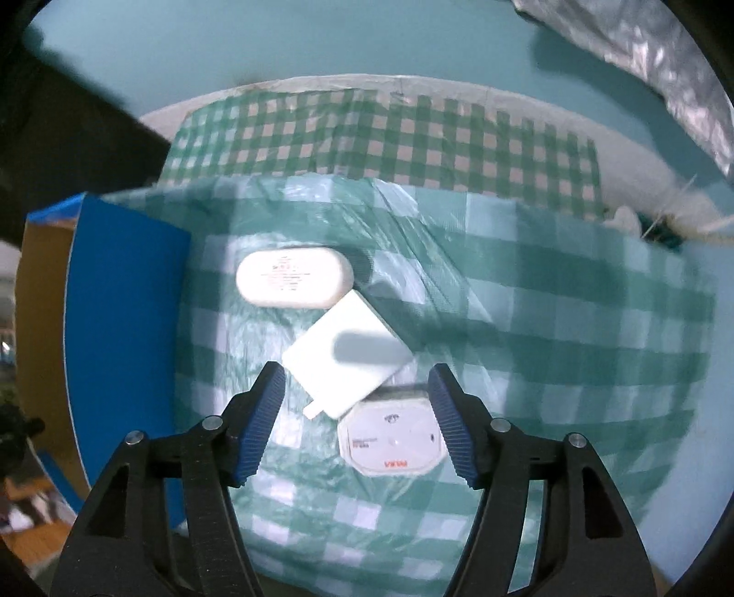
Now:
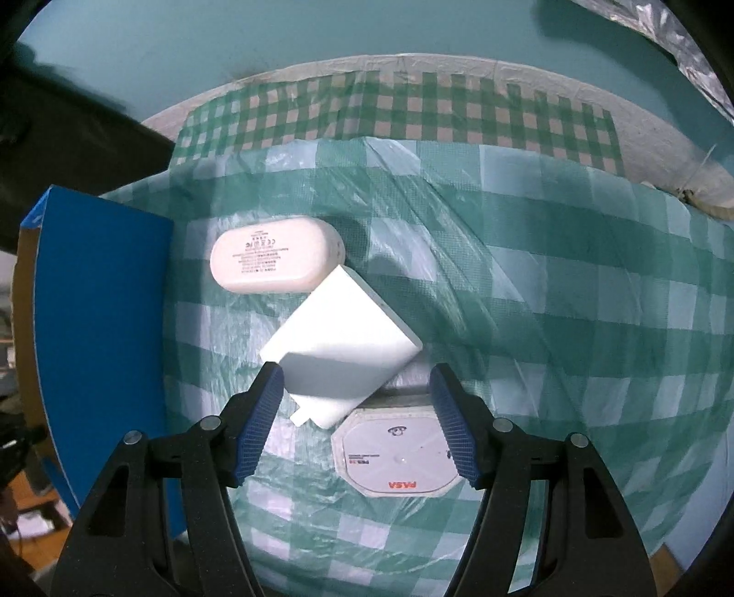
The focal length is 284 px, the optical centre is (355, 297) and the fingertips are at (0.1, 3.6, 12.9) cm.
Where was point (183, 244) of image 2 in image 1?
[201, 255]
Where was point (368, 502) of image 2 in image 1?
[363, 484]
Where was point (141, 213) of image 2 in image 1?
[163, 225]
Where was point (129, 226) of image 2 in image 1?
[152, 236]
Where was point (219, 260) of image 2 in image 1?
[246, 277]
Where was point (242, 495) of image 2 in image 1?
[247, 484]
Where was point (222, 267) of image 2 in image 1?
[250, 284]
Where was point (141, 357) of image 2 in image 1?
[157, 356]
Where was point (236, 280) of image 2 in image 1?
[262, 297]
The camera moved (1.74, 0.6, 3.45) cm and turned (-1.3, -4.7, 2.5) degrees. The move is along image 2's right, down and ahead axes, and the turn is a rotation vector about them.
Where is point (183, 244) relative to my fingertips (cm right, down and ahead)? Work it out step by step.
Match in image 1: (201, 255)
Lens distortion: too large to triangulate
Estimated depth ≈ 18.0 cm
Right of the camera ≈ -12.8 cm
Down from the camera ≈ -4.0 cm
From the fingertips = (right, down, depth) - fingertips = (-12.8, -4.0, 18.0) - (0.1, 3.6, 12.9) = (-12.9, -7.6, 5.1) cm
If I closed now, would that point be between the fingertips? no
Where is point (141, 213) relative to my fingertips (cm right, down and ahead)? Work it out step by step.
Match in image 1: (163, 225)
Lens distortion: too large to triangulate
Estimated depth ≈ 15.3 cm
Right of the camera ≈ -15.3 cm
Down from the camera ≈ -6.0 cm
From the fingertips = (right, down, depth) - fingertips = (-15.3, -6.0, 15.3) - (0.1, 3.6, 12.9) = (-15.4, -9.6, 2.4) cm
If I closed now, would that point be between the fingertips? no
